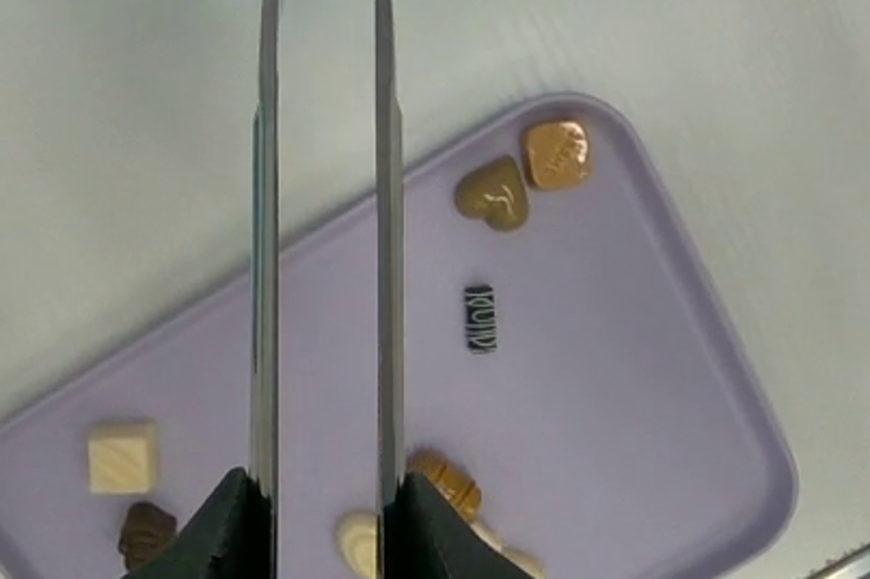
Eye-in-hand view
Suppose the robot wants the lilac tray at pixel (614, 431) dead centre in its view. Should it rotate the camera right or left? Right
If only the left half of the picture were kept, would the cream cube at pixel (124, 452) be cropped out? No
In a left-right flipped copy of this image, is the gripper to the right or left of the cream cube at pixel (124, 452)? Left
